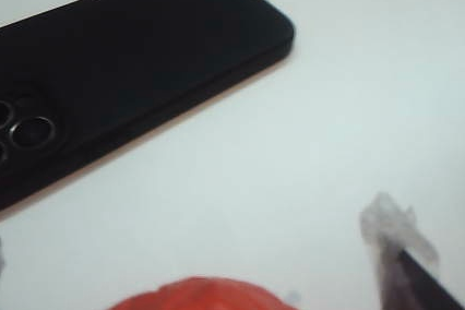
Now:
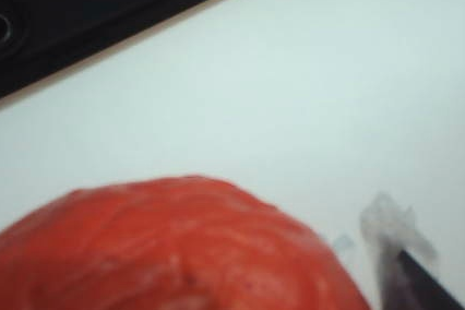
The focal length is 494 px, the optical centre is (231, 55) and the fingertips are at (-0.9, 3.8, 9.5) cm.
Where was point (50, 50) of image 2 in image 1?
[86, 146]
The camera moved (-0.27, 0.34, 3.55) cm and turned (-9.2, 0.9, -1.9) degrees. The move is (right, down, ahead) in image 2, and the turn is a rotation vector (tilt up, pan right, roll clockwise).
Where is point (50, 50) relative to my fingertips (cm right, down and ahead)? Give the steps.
Match in image 1: (86, 146)
Lens distortion: small
Without the rotation = (86, 146) rotated by (9.2, -0.9, 1.9) degrees = (78, 61)
Shift in x = 78 - 50 = 28 px
Pixels from centre = 78 - 231 = -153 px
Depth = (focal length · move right - pixels from centre · move ahead) / shift = (494 · (-0.27) - (-153) · 3.55) / 28 = (-133.38 - (-543.15)) / 28 = 409.77 / 28 = 14.6 cm
Right of the camera = (x - centre x) · depth / focal length = (50 - 231) · 14.6 / 494 = -5.3 cm
Down from the camera = (y - centre y) · depth / focal length = (50 - 55) · 14.6 / 494 = -0.1 cm
Offset = (right, down, depth) - fingertips = (-5.3, -0.1, 14.6) - (-0.9, 3.8, 9.5) = (-4.4, -3.9, 5.1) cm
Between the fingers? no
